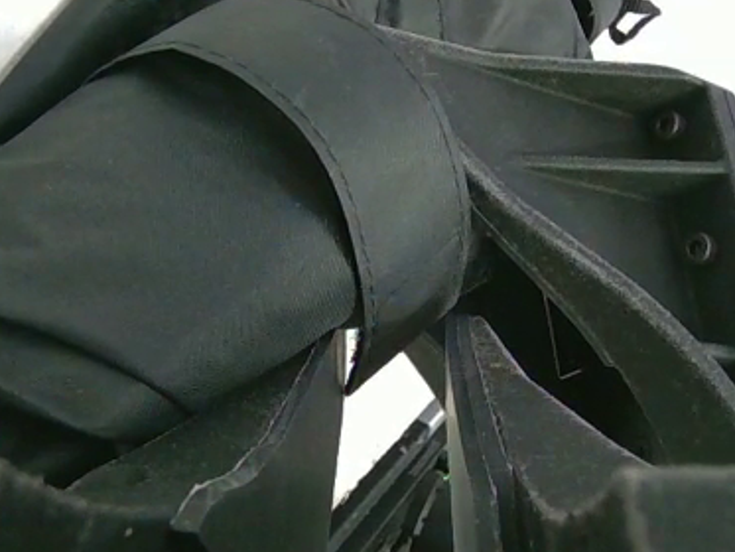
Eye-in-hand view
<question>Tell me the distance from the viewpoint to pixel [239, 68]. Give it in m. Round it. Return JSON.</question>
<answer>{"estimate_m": 0.11}</answer>
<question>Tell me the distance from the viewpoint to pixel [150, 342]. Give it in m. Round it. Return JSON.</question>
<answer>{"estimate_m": 0.10}</answer>
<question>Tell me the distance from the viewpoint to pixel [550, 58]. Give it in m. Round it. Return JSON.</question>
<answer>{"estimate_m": 0.15}</answer>
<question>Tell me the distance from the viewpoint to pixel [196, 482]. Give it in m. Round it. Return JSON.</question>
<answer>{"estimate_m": 0.07}</answer>
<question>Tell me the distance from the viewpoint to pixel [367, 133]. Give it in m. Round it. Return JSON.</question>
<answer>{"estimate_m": 0.12}</answer>
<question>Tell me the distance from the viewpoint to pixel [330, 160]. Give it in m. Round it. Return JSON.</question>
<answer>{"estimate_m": 0.11}</answer>
